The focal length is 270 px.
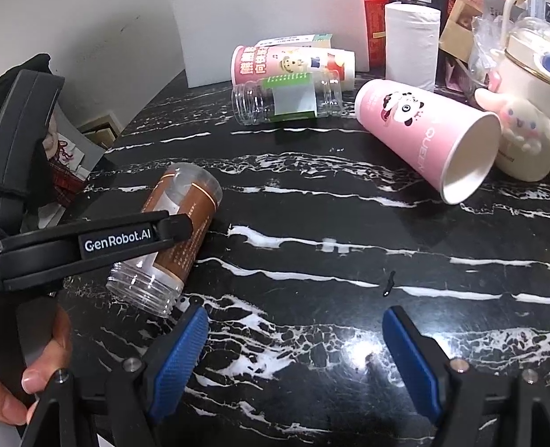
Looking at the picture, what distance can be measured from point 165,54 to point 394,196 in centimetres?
77.4

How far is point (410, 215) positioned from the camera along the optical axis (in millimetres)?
212

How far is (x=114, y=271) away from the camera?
0.171 meters

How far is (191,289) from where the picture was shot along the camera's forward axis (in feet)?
0.717

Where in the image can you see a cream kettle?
[536,73]

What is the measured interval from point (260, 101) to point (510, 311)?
0.327 meters

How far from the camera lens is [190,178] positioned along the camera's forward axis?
0.711ft

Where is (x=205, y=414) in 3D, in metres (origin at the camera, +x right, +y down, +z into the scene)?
(-0.052, 0.133, 0.154)

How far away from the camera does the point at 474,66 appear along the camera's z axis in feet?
0.808

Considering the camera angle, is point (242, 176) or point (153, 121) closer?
point (242, 176)

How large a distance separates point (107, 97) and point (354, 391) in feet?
3.689

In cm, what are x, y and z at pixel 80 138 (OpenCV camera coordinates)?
(-74.9, -32.8, 81.6)

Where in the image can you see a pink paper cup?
(425, 140)

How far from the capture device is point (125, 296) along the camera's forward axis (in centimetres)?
17.3

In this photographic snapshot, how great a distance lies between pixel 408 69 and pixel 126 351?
44.6cm

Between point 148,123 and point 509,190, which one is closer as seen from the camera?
point 509,190

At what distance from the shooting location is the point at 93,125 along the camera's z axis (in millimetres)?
928

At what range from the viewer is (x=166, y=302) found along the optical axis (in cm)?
18.2

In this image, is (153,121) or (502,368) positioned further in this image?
(153,121)
